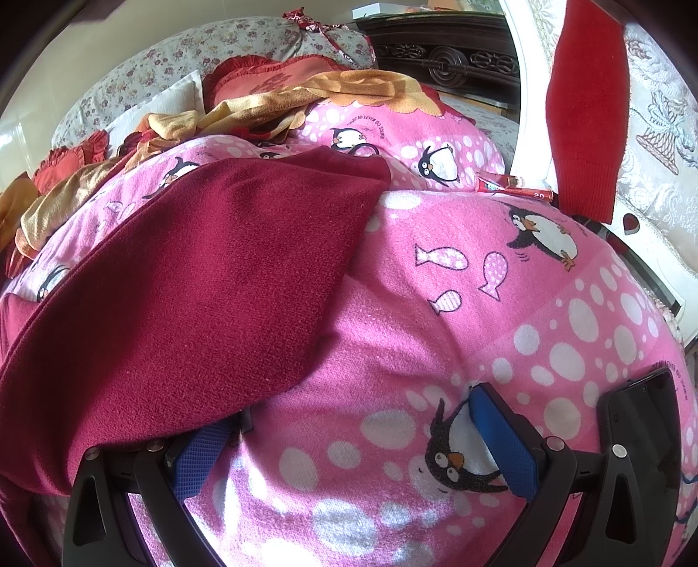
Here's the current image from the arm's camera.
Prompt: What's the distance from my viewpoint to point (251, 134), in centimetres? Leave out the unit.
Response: 27.4

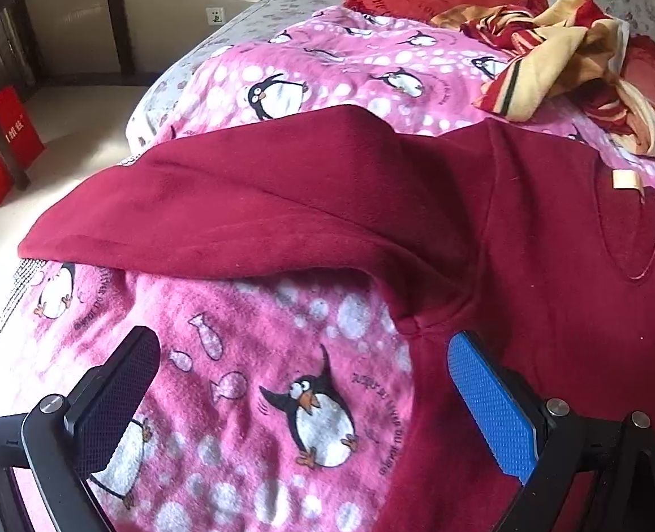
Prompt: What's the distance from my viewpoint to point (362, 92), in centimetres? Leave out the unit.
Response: 25.9

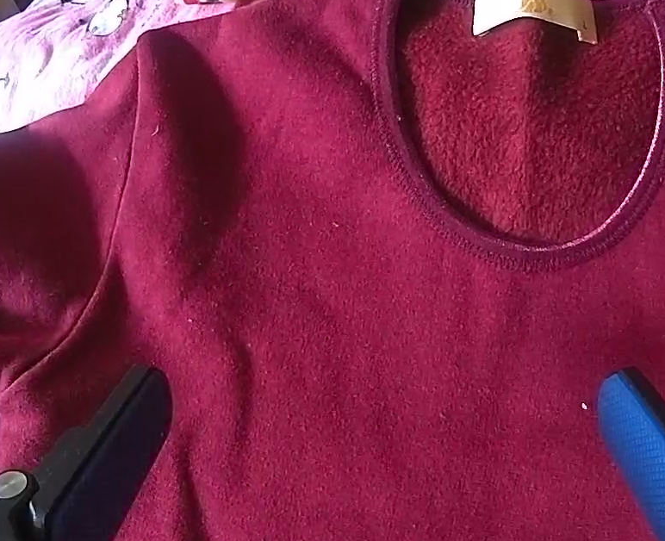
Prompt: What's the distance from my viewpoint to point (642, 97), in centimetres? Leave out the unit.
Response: 14.6

